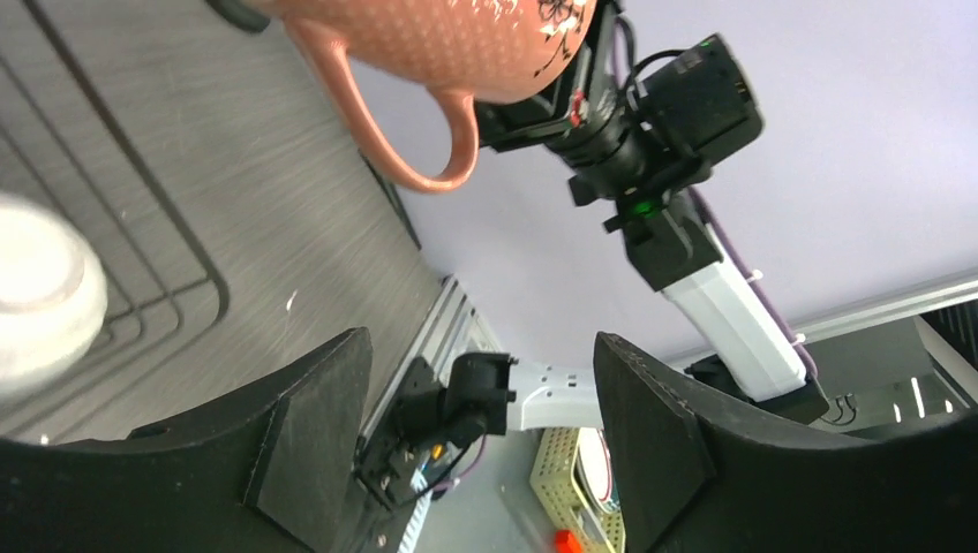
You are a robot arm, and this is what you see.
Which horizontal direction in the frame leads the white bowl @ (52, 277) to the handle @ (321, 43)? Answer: Right
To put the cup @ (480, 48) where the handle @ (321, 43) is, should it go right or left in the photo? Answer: Left
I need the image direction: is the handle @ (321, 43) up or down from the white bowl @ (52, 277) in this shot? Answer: Up
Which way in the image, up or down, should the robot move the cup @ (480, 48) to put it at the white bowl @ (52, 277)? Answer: Down
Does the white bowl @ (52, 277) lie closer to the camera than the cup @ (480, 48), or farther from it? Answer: Farther
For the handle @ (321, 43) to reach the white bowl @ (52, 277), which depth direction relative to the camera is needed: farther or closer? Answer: Farther
